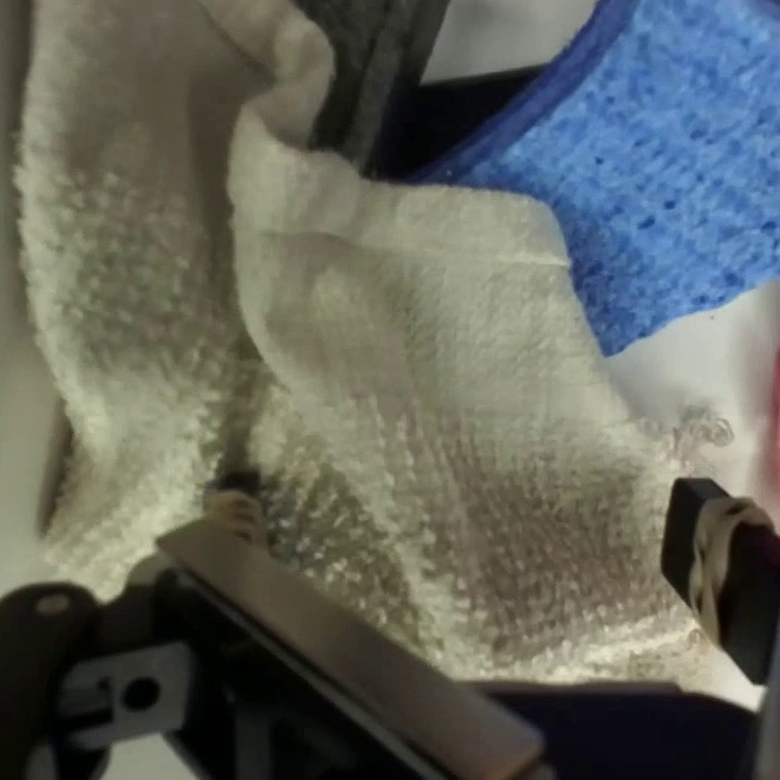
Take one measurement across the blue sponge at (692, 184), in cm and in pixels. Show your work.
Physical size ~ 6.4 cm
Edges: (569, 46), (776, 277)
Size in the image = sqrt((776 - 569)**2 + (277 - 46)**2) = 310 px
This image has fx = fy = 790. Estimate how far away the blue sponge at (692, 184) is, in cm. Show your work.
Depth = focal length * physical size / size in the image = 790 * 6.4 / 310 = 16.3 cm
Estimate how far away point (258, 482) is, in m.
0.154
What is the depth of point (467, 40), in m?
0.173
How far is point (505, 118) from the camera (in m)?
0.162
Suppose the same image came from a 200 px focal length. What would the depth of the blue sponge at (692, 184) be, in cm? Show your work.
Depth = focal length * physical size / size in the image = 200 * 6.4 / 310 = 4.1 cm
